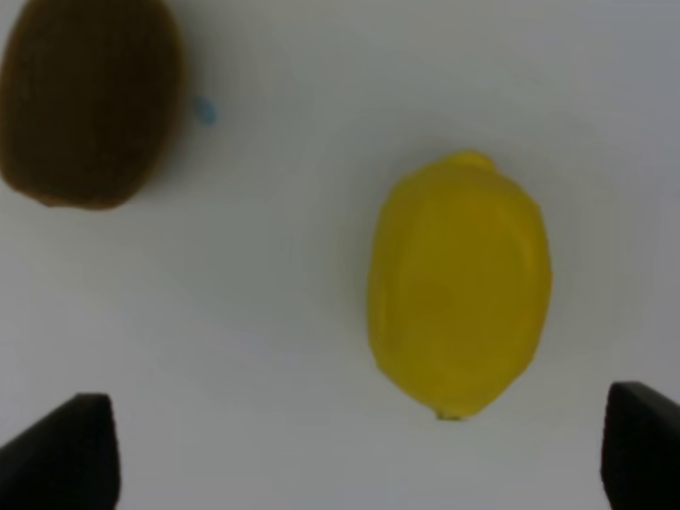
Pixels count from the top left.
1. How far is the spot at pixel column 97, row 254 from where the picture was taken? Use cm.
approximately 23.8 centimeters
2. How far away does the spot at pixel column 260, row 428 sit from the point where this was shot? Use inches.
approximately 9.7 inches
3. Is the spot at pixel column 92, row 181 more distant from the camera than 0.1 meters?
yep
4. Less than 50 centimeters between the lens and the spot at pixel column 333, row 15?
yep
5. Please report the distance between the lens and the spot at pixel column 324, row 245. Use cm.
approximately 24.5 centimeters
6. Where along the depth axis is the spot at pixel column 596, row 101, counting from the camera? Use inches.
approximately 9.9 inches
